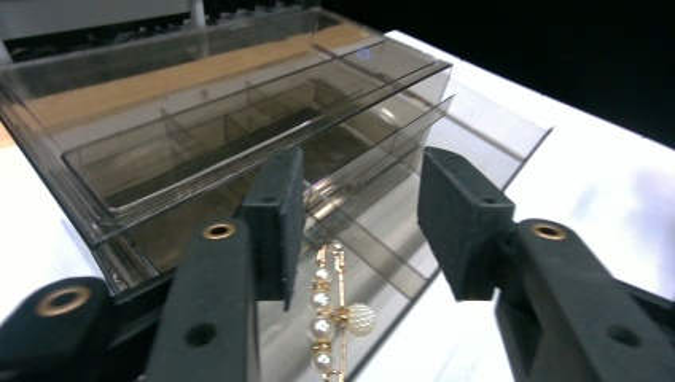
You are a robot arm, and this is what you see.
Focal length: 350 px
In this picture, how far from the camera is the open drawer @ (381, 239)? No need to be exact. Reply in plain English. The distance between the lens and the open drawer @ (381, 239) is 26 cm.
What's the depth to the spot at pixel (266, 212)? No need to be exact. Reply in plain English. The spot at pixel (266, 212) lies at roughly 8 cm from the camera.
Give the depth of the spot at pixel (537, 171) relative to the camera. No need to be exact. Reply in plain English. The camera sees the spot at pixel (537, 171) at a depth of 35 cm.
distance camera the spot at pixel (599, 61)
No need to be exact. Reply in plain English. From the viewpoint of this photo, the spot at pixel (599, 61) is 68 cm away.
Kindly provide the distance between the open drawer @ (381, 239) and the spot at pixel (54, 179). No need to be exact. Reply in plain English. From the open drawer @ (381, 239) to the spot at pixel (54, 179) it is 20 cm.
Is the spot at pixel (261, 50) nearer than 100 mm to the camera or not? no
